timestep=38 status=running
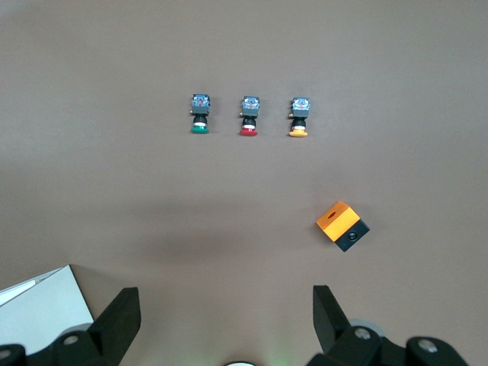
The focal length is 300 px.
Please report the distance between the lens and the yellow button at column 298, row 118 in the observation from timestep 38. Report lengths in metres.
~0.626 m.
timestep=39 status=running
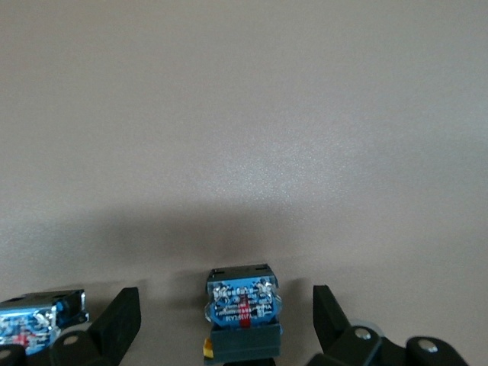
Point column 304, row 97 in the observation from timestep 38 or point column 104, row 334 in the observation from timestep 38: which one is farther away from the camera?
Point column 304, row 97 in the observation from timestep 38.
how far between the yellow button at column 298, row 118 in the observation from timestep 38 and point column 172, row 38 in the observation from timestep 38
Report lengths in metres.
~0.322 m.
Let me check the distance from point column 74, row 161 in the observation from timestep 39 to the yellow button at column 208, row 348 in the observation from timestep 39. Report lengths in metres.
~0.127 m.
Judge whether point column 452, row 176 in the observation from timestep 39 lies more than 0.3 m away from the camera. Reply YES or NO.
NO.
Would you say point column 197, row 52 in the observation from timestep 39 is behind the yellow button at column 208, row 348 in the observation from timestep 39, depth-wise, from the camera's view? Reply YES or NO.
YES.
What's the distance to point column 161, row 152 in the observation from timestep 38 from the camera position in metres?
~0.660 m.
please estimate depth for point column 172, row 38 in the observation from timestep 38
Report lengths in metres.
~0.628 m.
